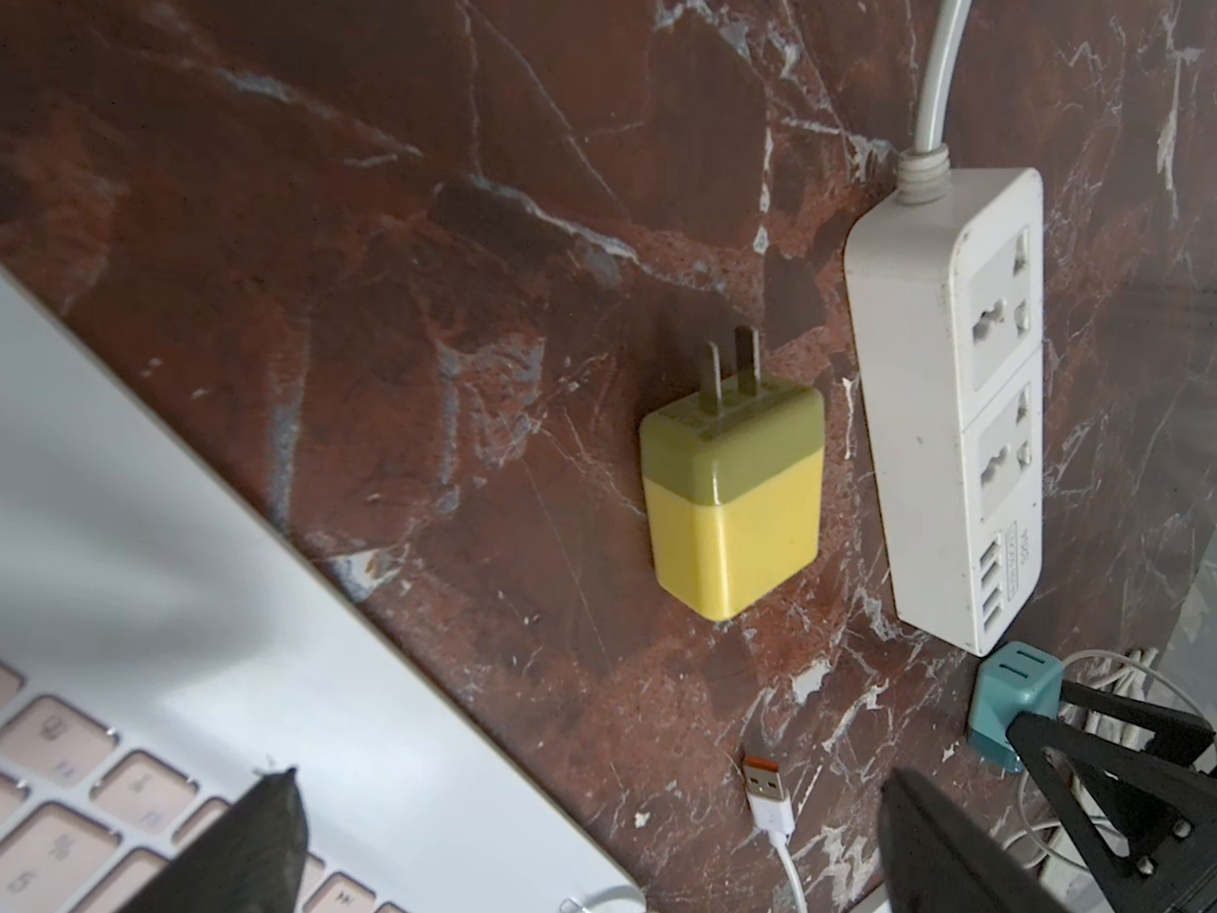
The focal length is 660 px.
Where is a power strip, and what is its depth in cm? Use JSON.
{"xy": [942, 262], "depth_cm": 16.8}
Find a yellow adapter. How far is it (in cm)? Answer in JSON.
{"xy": [727, 446], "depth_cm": 14.2}
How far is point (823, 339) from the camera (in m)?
0.193
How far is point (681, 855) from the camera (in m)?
0.213
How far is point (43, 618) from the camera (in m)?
0.096
